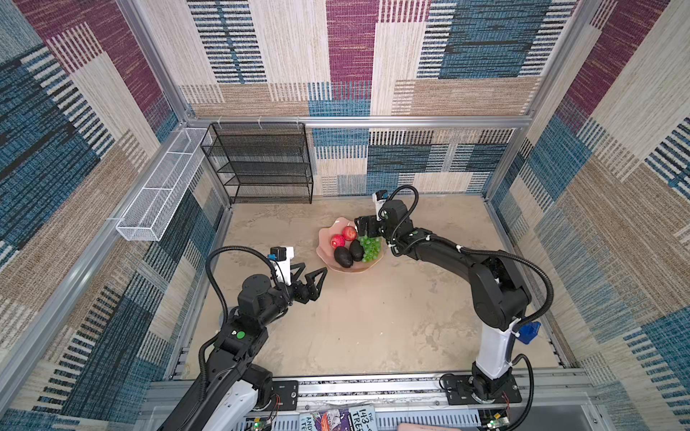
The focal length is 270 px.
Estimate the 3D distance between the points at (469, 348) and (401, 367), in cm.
21.7
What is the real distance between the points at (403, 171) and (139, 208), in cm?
93.2
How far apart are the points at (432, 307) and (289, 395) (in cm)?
50.6
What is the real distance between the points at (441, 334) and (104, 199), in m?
0.981
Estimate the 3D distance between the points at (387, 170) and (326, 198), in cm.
30.9
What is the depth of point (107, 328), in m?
0.644
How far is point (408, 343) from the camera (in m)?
0.844
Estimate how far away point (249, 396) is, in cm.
61.5
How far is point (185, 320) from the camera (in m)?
0.945
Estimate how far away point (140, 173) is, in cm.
75.6
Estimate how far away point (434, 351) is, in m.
0.822
